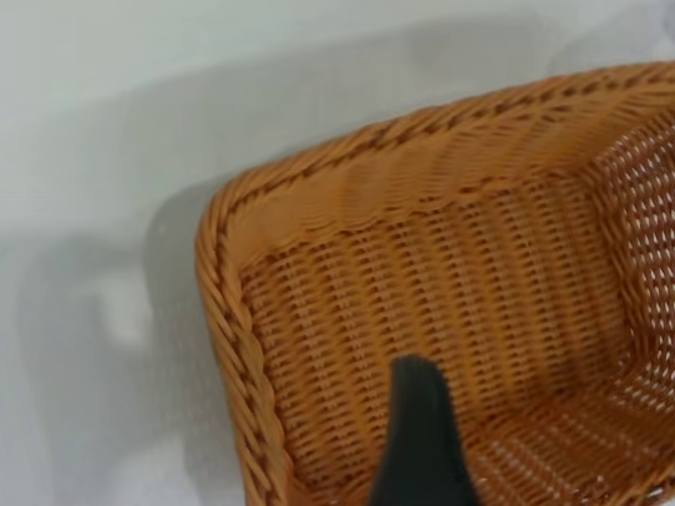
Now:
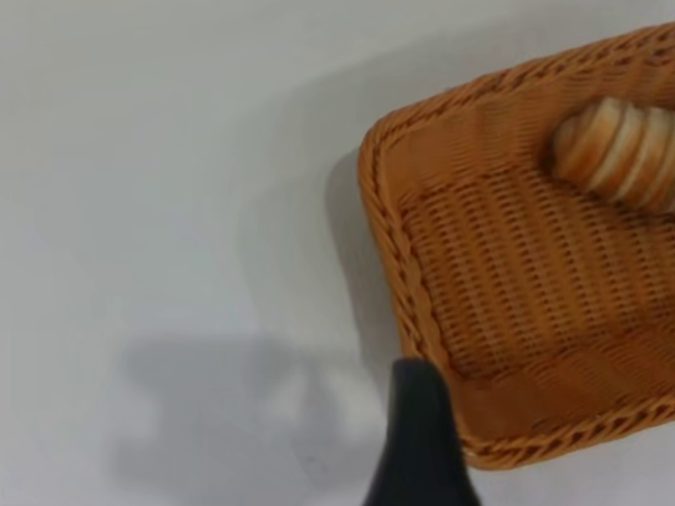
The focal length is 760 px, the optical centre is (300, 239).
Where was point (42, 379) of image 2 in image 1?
out of view
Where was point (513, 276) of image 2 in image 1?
[373, 359]
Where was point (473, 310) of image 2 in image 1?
[325, 404]
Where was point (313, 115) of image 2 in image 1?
[128, 140]
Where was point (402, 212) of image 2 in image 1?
[244, 281]
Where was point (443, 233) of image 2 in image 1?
[293, 307]
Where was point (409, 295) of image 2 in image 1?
[259, 429]
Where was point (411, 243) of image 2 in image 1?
[253, 320]
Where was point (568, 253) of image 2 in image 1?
[433, 330]
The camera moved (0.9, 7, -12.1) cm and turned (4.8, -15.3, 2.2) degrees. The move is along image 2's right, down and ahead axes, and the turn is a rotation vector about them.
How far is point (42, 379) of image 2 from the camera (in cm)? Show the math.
In image 1: out of view, so can't triangulate
Estimated depth: about 48.3 cm
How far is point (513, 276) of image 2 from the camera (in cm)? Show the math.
In image 1: (373, 359)
Lens distortion: small
Without the rotation = (373, 359) rotated by (-4.8, 15.3, -2.2) degrees = (598, 429)
Parallax in y = 429 - 276 = 153 px
Pixels from centre = 429 - 239 = 190 px
Depth = (focal length * move down - pixels from centre * move ahead) / parallax = (760 * 7 - 190 * (-12.1)) / 153 = (5320 - (-2299)) / 153 = 7619 / 153 = 49.8 cm
